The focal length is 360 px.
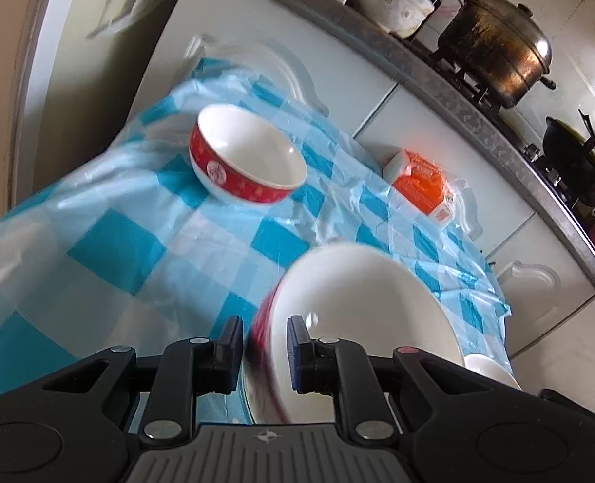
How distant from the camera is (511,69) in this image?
2.079 feet

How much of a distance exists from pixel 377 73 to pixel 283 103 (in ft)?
0.56

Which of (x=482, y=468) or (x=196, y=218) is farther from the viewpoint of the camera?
(x=196, y=218)

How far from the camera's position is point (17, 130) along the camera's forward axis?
0.40m

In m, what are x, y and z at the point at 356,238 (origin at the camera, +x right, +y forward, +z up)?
(0.071, 0.432, 0.003)

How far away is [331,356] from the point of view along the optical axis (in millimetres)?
102

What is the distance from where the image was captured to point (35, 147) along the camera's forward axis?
0.46 meters

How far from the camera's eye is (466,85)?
0.73 metres

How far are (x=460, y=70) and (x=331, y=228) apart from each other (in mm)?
653

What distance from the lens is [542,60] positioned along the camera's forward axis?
0.61 metres

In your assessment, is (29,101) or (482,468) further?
(29,101)

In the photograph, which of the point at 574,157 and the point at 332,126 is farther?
the point at 574,157

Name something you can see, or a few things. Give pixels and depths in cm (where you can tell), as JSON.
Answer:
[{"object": "small red-and-white bowl", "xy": [244, 159]}, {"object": "blue checked tablecloth", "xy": [120, 260], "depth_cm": 22.2}, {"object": "orange packet", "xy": [420, 184], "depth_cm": 56.8}, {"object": "black wok", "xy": [579, 164], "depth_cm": 72.4}, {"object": "steel pot", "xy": [493, 50], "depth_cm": 62.3}]

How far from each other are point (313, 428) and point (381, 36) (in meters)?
0.58

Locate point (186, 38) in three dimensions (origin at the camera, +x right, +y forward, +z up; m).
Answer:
(-0.192, 0.547, 0.361)

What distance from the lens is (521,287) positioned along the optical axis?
78.4cm

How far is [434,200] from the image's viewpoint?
573 mm

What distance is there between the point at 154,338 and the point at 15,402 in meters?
0.16
